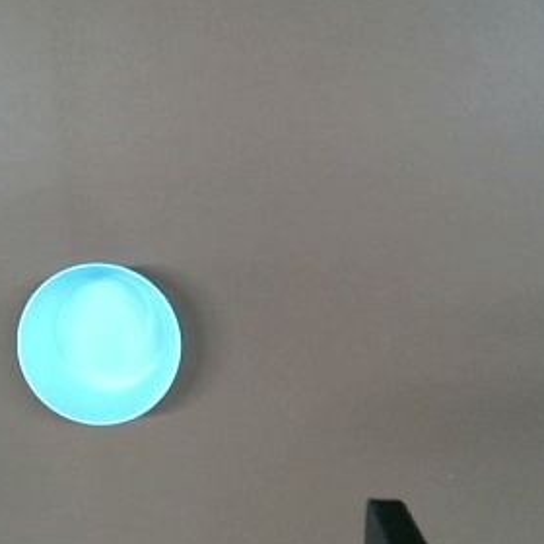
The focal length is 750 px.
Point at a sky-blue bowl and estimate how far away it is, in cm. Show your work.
Pixel: (100, 329)
Opposite edges: (18, 343), (179, 343)
Size in pixels = 179 - 18 = 161 px
Real size ≈ 12.1 cm
Distance = focal length × real size / size in pixels = 750 × 12.1 / 161 = 56.4 cm
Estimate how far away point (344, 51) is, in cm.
55.8
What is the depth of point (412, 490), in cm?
58.6
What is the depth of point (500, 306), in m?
0.57
